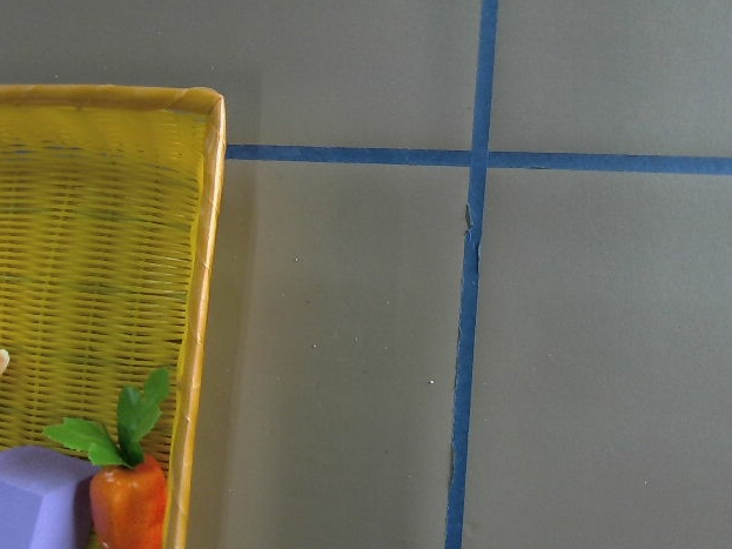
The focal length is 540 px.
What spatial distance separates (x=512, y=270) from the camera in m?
0.334

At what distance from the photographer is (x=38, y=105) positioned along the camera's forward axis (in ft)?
1.041

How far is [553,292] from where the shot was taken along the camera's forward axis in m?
0.330

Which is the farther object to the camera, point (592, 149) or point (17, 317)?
point (17, 317)

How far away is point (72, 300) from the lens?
14.57 inches

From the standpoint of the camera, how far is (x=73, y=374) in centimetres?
36.9

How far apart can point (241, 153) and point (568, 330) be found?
23.8 centimetres

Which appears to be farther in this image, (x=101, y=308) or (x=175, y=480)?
(x=101, y=308)

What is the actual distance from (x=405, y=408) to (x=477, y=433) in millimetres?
47

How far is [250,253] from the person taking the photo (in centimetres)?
36.0

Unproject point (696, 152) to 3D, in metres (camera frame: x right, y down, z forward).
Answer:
(0.195, -0.072, 0.318)

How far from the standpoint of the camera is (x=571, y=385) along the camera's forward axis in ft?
1.077

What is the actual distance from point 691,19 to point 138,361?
406 mm

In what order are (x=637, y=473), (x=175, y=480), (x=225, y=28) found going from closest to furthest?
(x=175, y=480), (x=637, y=473), (x=225, y=28)

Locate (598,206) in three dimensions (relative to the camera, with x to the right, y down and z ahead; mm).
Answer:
(141, -41, 327)

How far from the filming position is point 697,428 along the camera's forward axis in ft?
1.039

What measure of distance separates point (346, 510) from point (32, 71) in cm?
37.6

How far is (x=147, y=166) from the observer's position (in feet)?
1.185

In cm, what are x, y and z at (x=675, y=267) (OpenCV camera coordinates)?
(18.3, -0.4, 32.0)

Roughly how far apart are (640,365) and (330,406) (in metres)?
0.191

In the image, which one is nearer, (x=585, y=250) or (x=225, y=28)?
(x=585, y=250)

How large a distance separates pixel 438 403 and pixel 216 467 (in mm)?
153

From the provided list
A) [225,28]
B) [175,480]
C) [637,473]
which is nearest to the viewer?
[175,480]
